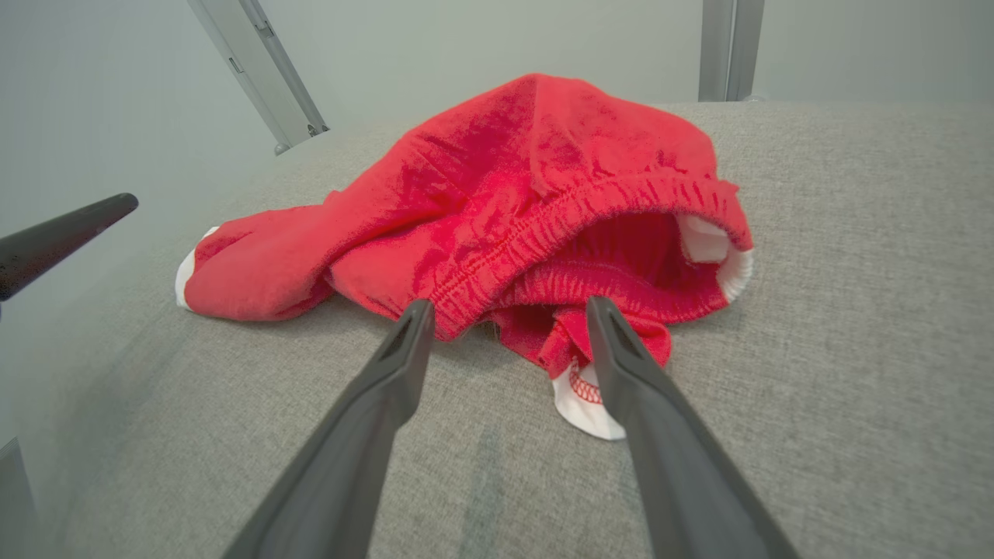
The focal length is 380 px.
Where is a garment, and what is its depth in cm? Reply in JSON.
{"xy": [547, 200], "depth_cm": 13.1}
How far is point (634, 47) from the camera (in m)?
0.57
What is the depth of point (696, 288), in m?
0.14
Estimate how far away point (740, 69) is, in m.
0.53
